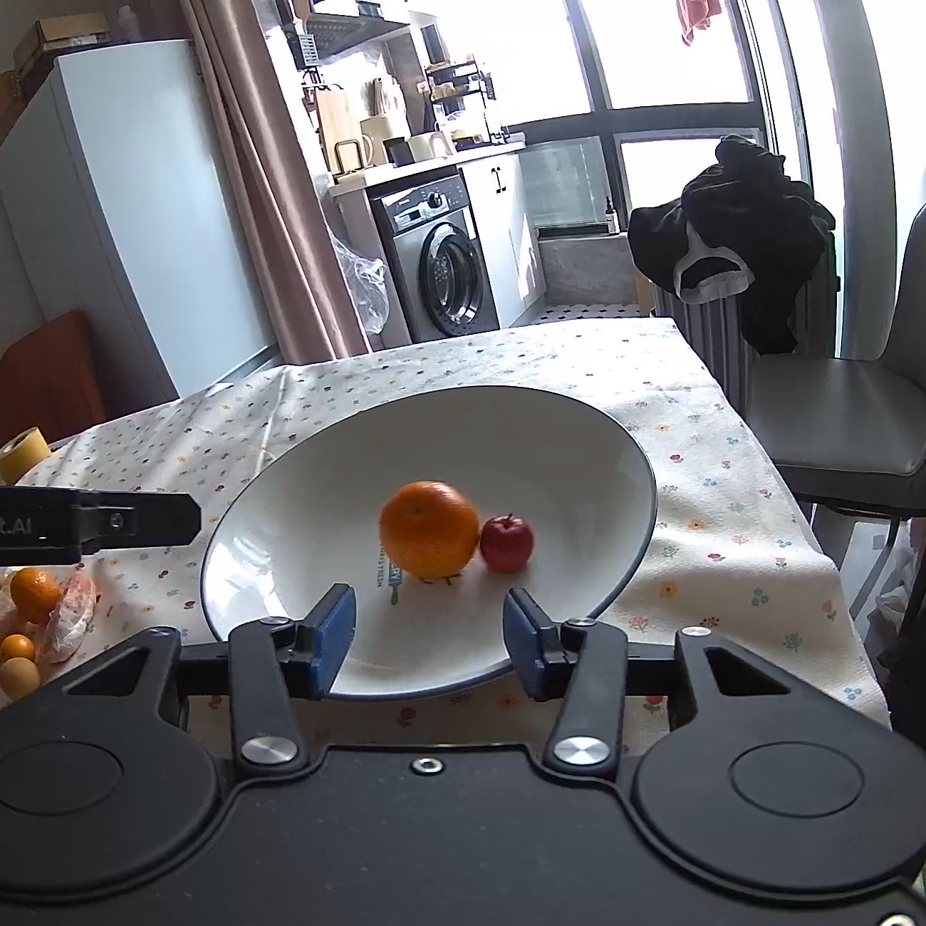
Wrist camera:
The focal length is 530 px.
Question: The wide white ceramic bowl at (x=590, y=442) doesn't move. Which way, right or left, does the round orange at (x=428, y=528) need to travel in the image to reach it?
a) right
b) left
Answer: a

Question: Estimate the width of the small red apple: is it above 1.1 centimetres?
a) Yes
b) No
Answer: a

